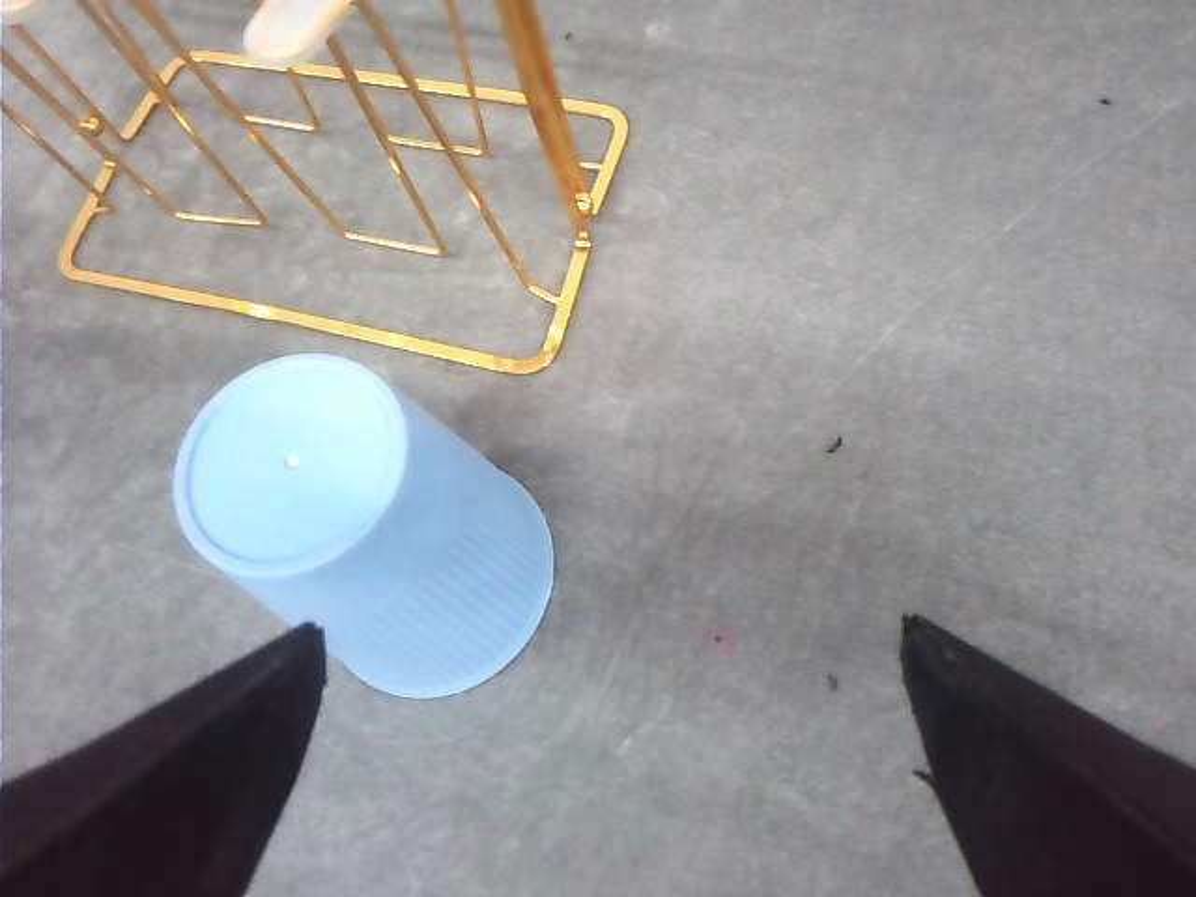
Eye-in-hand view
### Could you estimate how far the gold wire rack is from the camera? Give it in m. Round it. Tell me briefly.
Maybe 0.36 m.

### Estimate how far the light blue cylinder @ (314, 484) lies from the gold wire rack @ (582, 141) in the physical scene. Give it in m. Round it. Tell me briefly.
I'd say 0.22 m.

